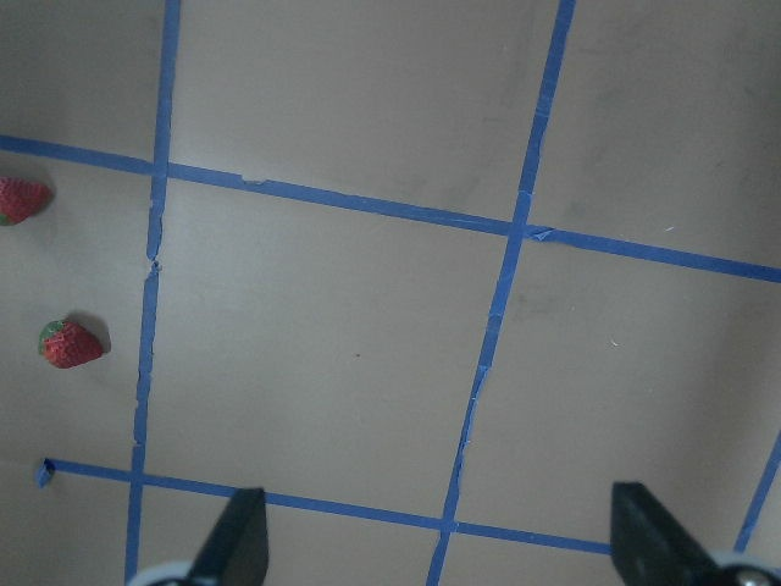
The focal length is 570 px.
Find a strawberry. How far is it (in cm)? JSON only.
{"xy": [66, 344], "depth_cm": 37.9}
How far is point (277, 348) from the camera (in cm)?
40.7
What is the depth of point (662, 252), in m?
0.388
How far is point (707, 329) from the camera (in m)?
0.403
